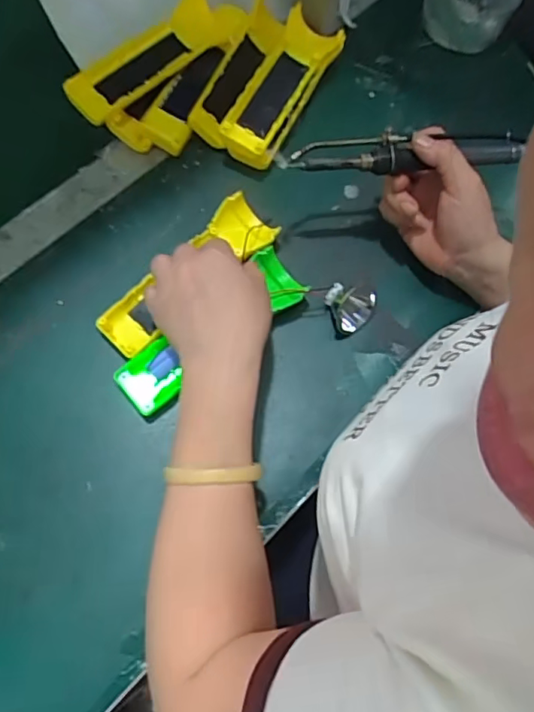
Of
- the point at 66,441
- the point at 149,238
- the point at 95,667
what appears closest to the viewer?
the point at 95,667

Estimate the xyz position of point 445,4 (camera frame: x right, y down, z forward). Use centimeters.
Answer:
(17.5, -34.4, 51.9)

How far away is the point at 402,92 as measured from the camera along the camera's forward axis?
0.533 metres

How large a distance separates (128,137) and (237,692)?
0.436 m

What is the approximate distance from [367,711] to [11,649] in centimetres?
30.0

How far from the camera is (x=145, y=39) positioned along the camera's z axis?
475mm

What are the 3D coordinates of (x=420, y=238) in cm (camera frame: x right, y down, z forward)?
(12.7, -9.7, 44.7)

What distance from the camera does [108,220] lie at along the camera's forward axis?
1.576 feet

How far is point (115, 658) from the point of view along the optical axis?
38.6cm

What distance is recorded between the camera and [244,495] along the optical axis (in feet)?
1.090

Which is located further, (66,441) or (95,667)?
(66,441)

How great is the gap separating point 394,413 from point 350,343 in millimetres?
157

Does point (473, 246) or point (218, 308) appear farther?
point (473, 246)

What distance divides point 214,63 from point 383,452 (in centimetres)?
41.3

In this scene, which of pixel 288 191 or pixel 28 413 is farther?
pixel 288 191

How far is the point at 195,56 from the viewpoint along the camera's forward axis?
0.492 m

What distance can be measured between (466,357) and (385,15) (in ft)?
1.488

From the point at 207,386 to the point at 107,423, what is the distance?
0.138 metres

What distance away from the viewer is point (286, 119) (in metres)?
0.482

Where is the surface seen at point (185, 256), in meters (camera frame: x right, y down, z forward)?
(-0.056, -0.069, 0.377)

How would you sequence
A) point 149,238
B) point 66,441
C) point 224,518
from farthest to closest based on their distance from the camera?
point 149,238
point 66,441
point 224,518

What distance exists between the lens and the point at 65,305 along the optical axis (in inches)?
17.93

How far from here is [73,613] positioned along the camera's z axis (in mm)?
395
